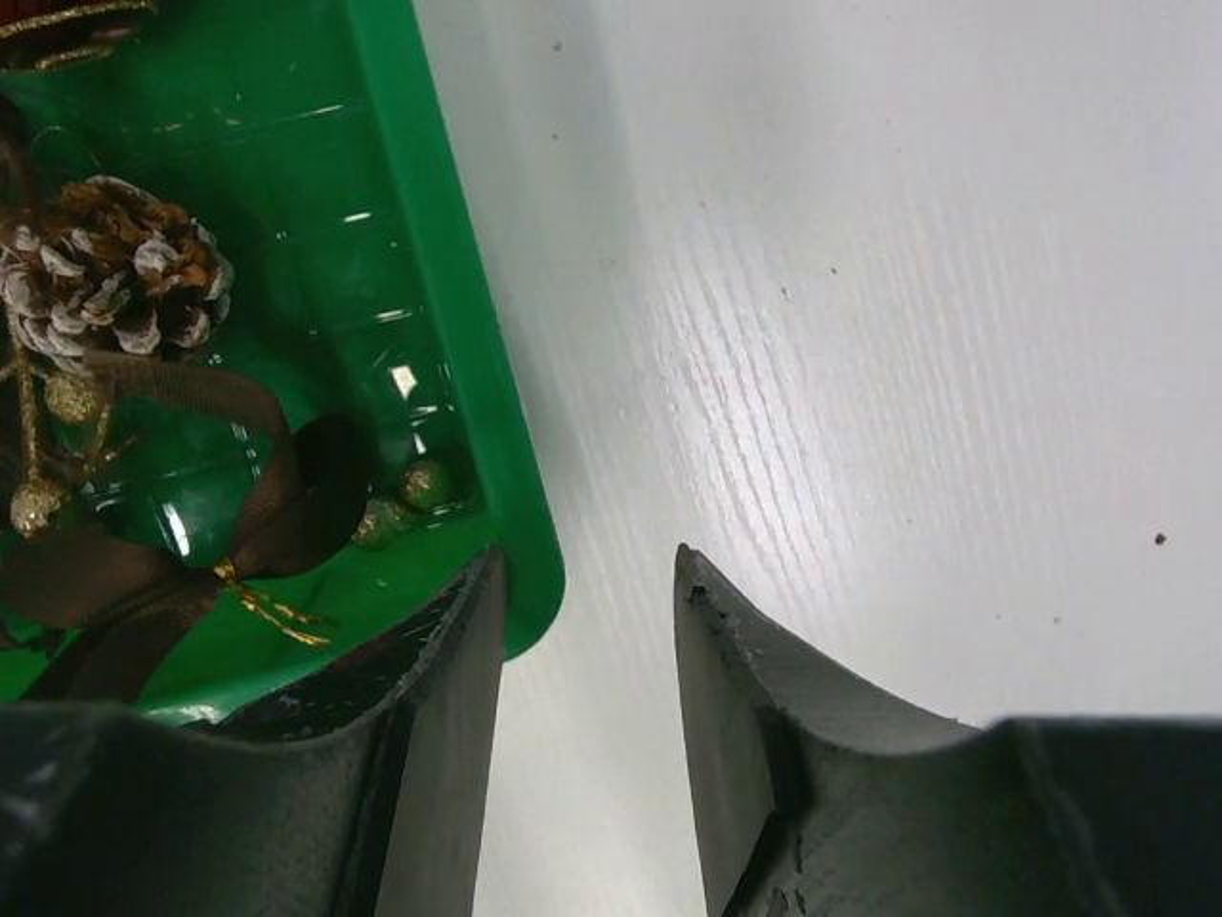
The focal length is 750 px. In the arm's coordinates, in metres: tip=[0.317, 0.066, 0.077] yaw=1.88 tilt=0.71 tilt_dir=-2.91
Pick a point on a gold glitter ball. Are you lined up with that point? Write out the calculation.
Gold glitter ball: pixel (73, 400)
Going straight down, the gripper lands at: (580, 499)
Gap right in the image: about -0.126 m
Gap up in the image: about 0.029 m
Image right, in the arm's axes = (cos(yaw), sin(yaw)) = (cos(1.88), sin(1.88)) = (-0.304, 0.953)
Image up, in the arm's axes = (-sin(yaw), cos(yaw)) = (-0.953, -0.304)
Move = gap right * image right + gap up * image up = -0.126 * (-0.304, 0.953) + 0.029 * (-0.953, -0.304) = (0.011, -0.129) m
Goal = tip + move = (0.317, 0.066) + (0.011, -0.129) = (0.328, -0.063) m
Length of the move = sqrt(0.011^2 + (-0.129)^2) = 0.129 m
Lined up (within 0.02 m)? 0.129 >= 0.02, so no
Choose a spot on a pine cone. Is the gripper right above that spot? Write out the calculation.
Pine cone: pixel (111, 268)
Going straight down, the gripper lands at: (580, 499)
Gap right in the image: about -0.098 m
Gap up in the image: about 0.058 m
Image right, in the arm's axes = (cos(yaw), sin(yaw)) = (cos(1.88), sin(1.88)) = (-0.304, 0.953)
Image up, in the arm's axes = (-sin(yaw), cos(yaw)) = (-0.953, -0.304)
Move = gap right * image right + gap up * image up = -0.098 * (-0.304, 0.953) + 0.058 * (-0.953, -0.304) = (-0.025, -0.111) m
Goal = tip + move = (0.317, 0.066) + (-0.025, -0.111) = (0.292, -0.045) m
Length of the move = sqrt((-0.025)^2 + (-0.111)^2) = 0.114 m
Lined up (within 0.02 m)? 0.114 >= 0.02, so no
